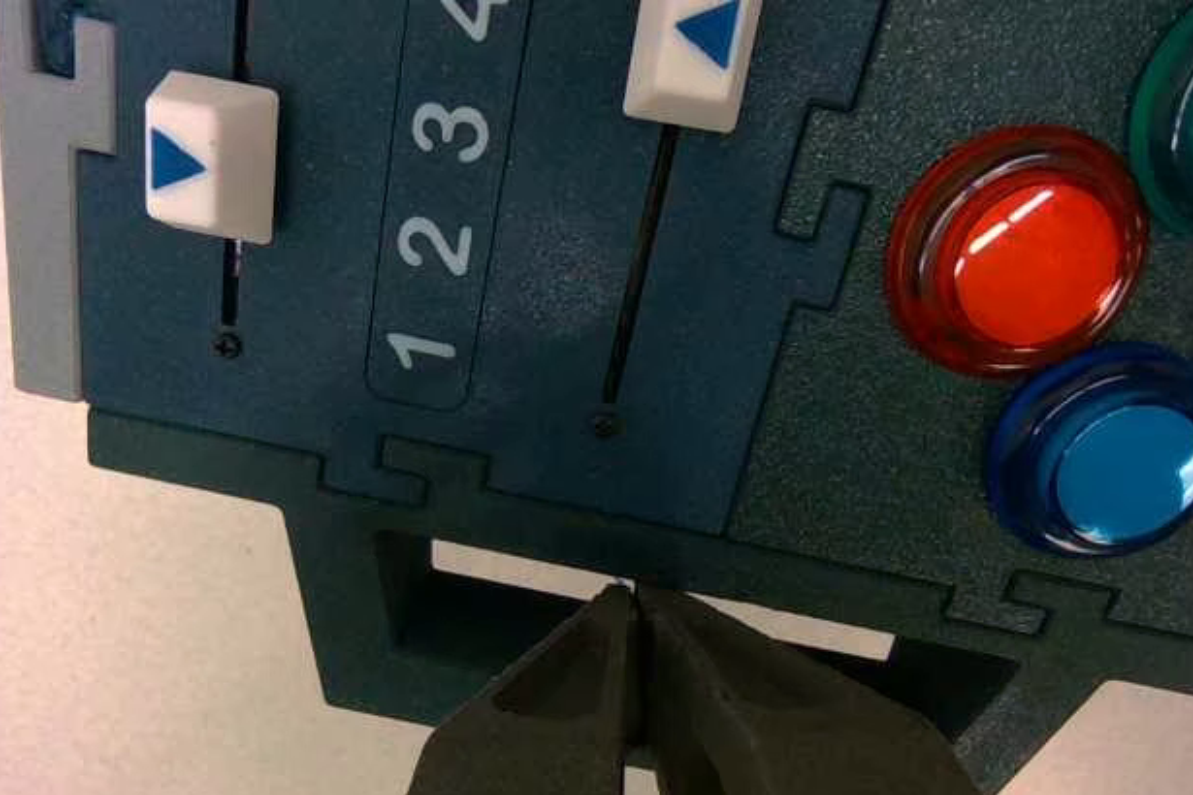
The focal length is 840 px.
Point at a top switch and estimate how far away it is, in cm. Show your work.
Position in the image: (685, 88)
Edge pixels: (632, 49), (747, 67)
Size in the image = √((747 − 632)² + (67 − 49)²) = 116 px
Physical size ≈ 1.3 cm
Distance = focal length × physical size / size in the image = 840 × 1.3 / 116 = 9.4 cm
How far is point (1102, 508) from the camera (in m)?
0.116
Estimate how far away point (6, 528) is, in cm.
23.4
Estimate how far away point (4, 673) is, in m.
0.254
